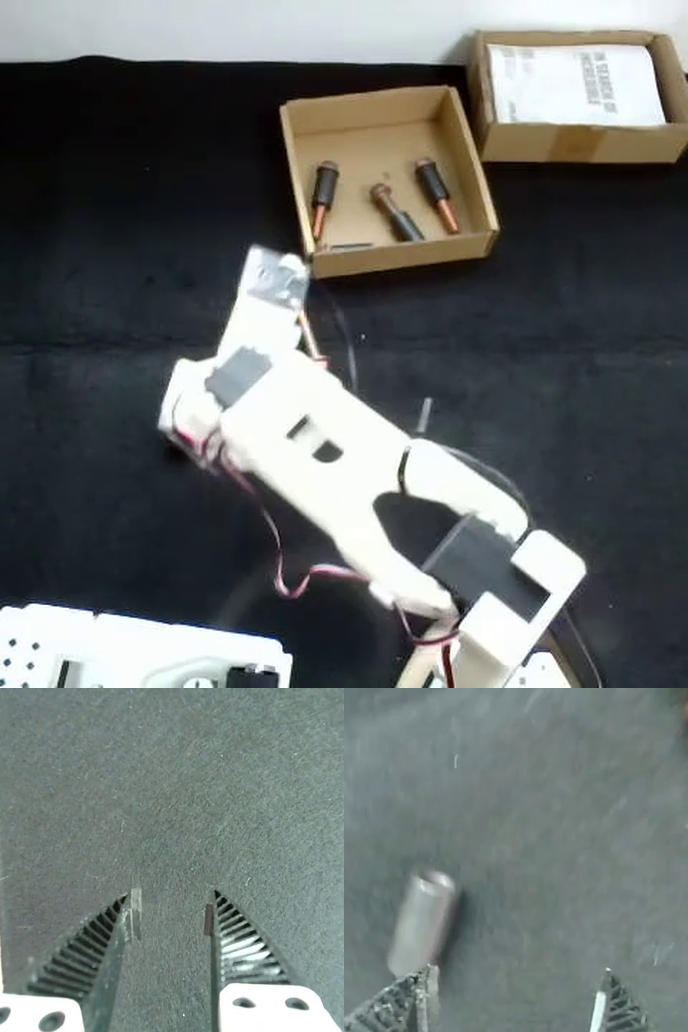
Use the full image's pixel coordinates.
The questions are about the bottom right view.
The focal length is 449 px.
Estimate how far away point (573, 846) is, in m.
0.15
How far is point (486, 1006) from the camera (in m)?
0.19
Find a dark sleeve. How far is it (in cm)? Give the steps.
Location: (420, 922)
Opposite edges: (396, 917), (447, 932)
Size in the image = sqrt((447 - 396)^2 + (932 - 917)^2) = 53 px
Real size: about 2.3 cm
Distance from the camera = focal length * real size / size in the image = 449 * 2.3 / 53 = 19.5 cm
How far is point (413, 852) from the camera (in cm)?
18.2
